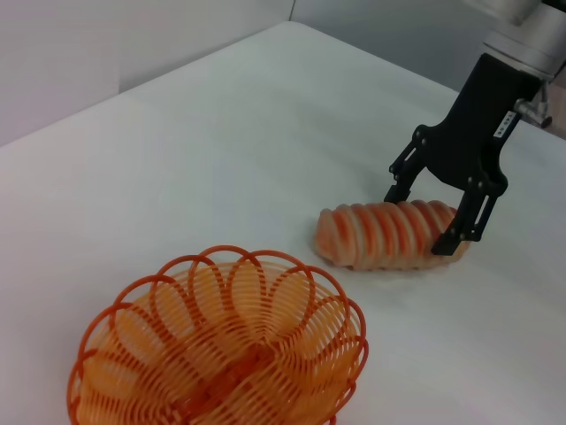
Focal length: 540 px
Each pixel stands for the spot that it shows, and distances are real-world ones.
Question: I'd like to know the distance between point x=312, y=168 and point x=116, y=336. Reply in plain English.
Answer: Going straight from point x=312, y=168 to point x=116, y=336 covers 11.1 inches.

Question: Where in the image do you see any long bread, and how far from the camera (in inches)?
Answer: x=380, y=235, 15.7 inches

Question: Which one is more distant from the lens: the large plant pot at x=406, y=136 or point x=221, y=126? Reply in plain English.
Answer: I'd need a view that shows the large plant pot, and this one doesn't.

